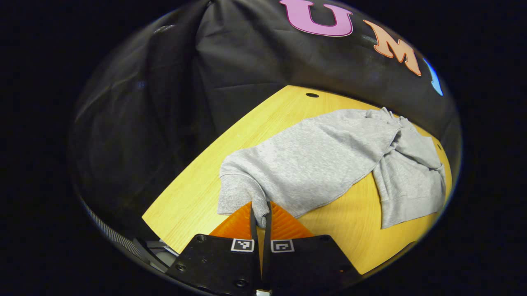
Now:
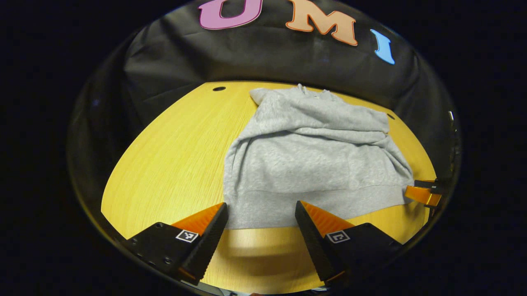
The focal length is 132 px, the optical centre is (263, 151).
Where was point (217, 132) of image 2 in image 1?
hidden
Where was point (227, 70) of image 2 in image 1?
[317, 78]
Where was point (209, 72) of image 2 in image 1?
[293, 75]
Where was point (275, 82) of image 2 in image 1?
[358, 99]
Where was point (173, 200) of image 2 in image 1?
[347, 205]
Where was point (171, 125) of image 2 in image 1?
[290, 120]
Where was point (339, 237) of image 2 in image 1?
on the gripper
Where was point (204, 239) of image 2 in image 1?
on the gripper
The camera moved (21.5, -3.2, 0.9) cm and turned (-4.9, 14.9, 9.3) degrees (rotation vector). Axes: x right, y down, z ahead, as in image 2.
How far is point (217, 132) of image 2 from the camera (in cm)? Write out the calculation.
In image 1: hidden, so can't triangulate
Estimated depth ≈ 26.3 cm
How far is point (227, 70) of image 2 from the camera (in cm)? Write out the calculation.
In image 1: (317, 78)
Lens distortion: too large to triangulate
Estimated depth ≈ 47.9 cm
